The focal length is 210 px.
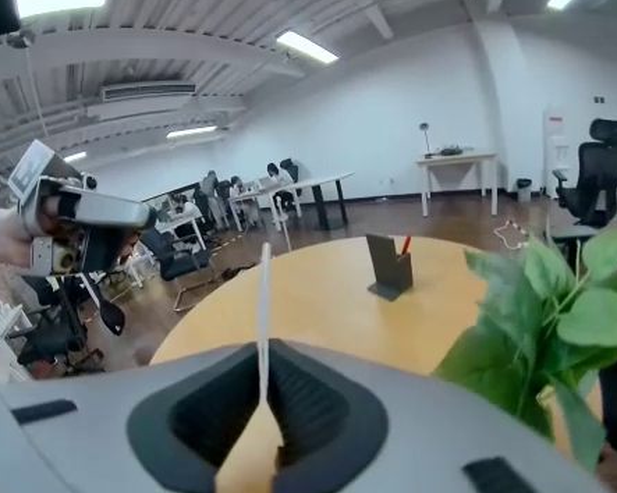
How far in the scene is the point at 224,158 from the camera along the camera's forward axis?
5.42 meters

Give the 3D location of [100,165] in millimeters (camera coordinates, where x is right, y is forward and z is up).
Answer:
(-4139, 2775, 1650)

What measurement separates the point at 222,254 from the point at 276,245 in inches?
39.27

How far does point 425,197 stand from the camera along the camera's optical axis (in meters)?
2.75

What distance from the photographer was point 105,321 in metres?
1.19

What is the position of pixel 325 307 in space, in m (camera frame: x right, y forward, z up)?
(0.046, 0.545, -0.158)

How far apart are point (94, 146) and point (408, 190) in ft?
20.98

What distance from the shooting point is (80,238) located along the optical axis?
165mm

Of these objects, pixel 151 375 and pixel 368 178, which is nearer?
pixel 151 375

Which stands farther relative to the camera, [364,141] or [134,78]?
[364,141]

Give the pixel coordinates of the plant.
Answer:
[559,312]

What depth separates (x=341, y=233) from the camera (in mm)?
3009

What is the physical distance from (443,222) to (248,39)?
141.22 inches

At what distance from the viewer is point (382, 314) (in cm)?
48.0

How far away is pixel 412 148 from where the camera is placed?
3.24m

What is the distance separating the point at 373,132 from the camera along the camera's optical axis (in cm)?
340.9

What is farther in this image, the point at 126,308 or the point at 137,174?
the point at 137,174

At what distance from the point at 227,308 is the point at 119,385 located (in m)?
0.62
